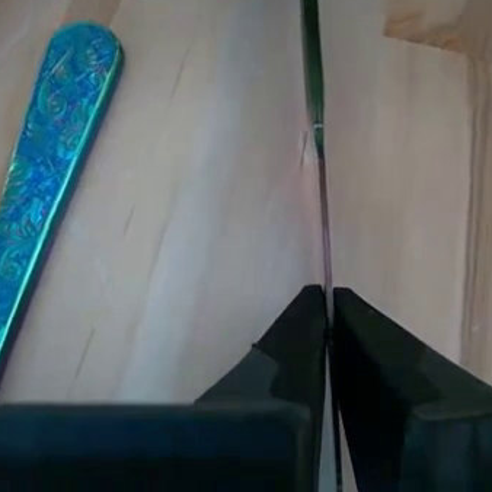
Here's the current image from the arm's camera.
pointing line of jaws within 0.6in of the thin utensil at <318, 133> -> no
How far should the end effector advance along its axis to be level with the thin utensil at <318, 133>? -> about 0.029m
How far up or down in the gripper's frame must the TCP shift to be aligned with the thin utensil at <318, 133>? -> up: 0.036m
